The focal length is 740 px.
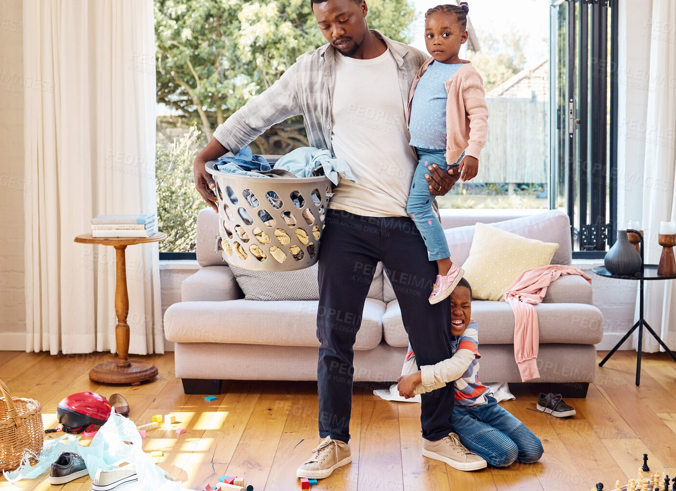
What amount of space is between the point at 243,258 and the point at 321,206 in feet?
0.94

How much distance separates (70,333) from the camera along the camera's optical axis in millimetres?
4305

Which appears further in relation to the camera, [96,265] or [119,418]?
[96,265]

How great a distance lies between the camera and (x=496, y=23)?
4.40m

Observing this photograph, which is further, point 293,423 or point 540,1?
point 540,1

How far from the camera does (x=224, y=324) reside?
3421mm

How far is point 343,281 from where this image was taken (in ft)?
7.84

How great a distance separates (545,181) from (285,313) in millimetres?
2020

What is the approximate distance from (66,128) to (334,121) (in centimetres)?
238

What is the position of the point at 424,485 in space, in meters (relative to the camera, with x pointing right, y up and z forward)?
(0.29, -0.81, 2.49)

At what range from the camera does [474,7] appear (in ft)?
14.4

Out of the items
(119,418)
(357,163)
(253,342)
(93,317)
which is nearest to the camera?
(357,163)

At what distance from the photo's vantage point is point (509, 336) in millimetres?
3346

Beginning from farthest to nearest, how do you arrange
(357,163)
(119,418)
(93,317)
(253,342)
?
(93,317) → (253,342) → (119,418) → (357,163)

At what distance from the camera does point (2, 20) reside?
4.35 metres

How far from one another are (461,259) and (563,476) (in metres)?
1.55

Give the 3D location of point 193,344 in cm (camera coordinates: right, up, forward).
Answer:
(-68, -47, 351)

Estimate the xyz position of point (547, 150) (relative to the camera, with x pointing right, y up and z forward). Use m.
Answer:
(1.29, 0.58, 4.50)

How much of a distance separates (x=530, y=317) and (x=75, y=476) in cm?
198

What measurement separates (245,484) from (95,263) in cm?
221

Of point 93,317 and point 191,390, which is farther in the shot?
point 93,317

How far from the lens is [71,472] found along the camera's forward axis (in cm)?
260

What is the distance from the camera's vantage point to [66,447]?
2.81m
